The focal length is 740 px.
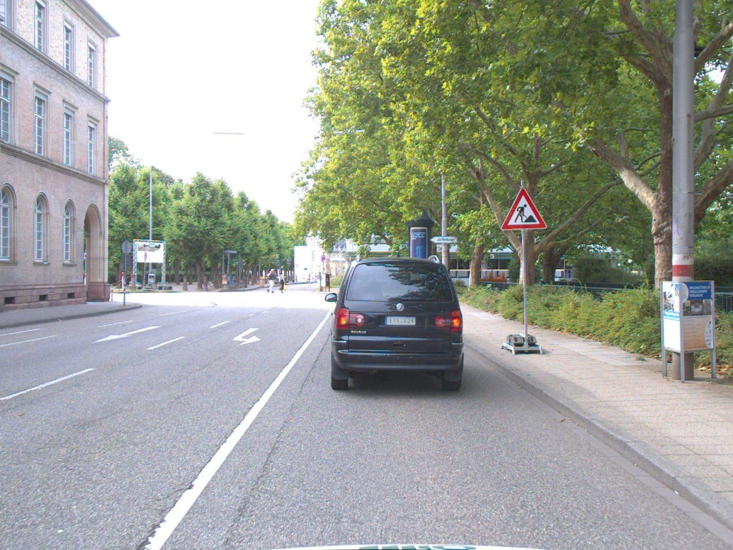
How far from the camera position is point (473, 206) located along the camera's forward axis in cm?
3927

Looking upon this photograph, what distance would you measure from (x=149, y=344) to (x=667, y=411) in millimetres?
10994

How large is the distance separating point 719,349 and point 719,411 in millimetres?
2414

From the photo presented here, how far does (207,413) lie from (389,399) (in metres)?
2.30

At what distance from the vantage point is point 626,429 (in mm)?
6913

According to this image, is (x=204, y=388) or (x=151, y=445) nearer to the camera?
(x=151, y=445)

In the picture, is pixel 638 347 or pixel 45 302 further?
pixel 45 302

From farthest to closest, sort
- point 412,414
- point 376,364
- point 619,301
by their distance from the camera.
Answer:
point 619,301
point 376,364
point 412,414

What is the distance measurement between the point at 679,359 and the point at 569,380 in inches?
58.0

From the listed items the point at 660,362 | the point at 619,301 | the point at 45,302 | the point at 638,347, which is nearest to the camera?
the point at 660,362

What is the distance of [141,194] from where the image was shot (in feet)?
232

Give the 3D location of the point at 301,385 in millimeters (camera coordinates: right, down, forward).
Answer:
(-893, 1443, 10203)

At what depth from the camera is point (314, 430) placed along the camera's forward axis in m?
7.25

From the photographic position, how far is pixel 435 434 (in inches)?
280

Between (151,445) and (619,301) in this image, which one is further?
(619,301)

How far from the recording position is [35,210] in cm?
3069

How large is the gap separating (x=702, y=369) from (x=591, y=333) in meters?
5.53

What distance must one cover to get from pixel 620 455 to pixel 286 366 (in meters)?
6.78

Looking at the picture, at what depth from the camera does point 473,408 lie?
335 inches

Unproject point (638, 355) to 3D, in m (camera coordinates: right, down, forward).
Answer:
(4.60, 1.30, 12.44)

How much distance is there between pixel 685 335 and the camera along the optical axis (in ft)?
31.3

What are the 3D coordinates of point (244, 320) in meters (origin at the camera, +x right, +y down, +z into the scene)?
(-3.97, 1.41, 24.20)

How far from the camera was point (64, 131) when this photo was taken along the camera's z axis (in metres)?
33.6
